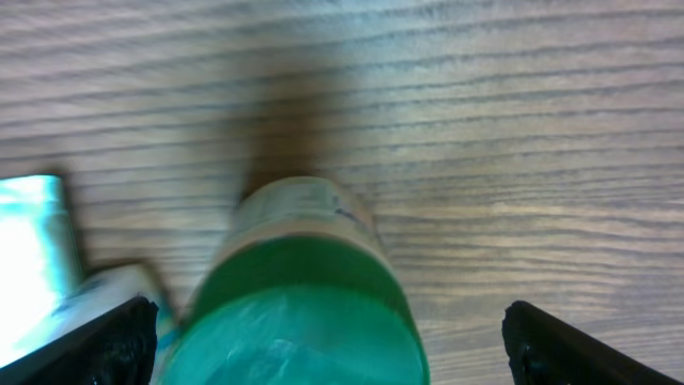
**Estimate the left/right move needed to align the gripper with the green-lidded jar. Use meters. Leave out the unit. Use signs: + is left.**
+0.007

